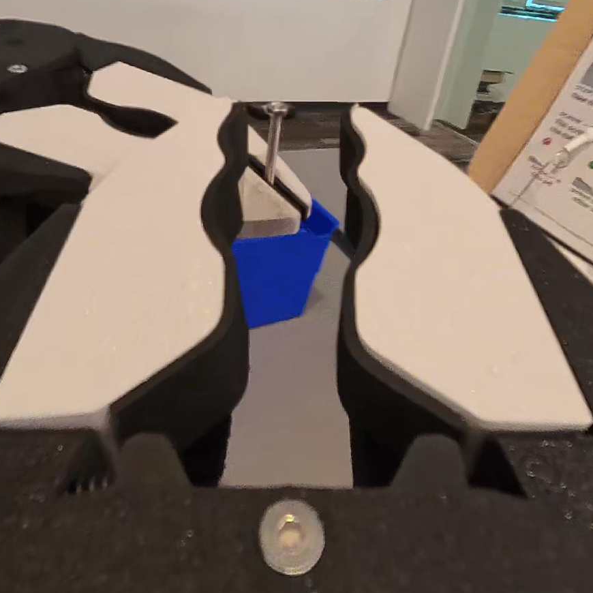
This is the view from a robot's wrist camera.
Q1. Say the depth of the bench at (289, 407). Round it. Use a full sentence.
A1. The bench at (289, 407) appears at a camera distance of 44 centimeters.

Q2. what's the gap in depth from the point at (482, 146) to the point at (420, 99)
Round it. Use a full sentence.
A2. Taking the point at (482, 146) as the reference, the point at (420, 99) is farther away by 296 centimeters.

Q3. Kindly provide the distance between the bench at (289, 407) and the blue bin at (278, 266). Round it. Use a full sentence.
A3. distance from the bench at (289, 407) to the blue bin at (278, 266) is roughly 11 centimeters

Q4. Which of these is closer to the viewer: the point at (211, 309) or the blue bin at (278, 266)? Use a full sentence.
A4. Looking at the point at (211, 309) and the blue bin at (278, 266), what sits nearer the lens is the point at (211, 309).

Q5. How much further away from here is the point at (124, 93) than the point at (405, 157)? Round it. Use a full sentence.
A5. In this image, the point at (124, 93) is behind the point at (405, 157) by roughly 7 centimeters.

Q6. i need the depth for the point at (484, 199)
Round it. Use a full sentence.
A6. The point at (484, 199) has a depth from the camera of 9 centimeters.

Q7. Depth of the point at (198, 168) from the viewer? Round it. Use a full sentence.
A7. In this image, the depth of the point at (198, 168) is roughly 10 centimeters.

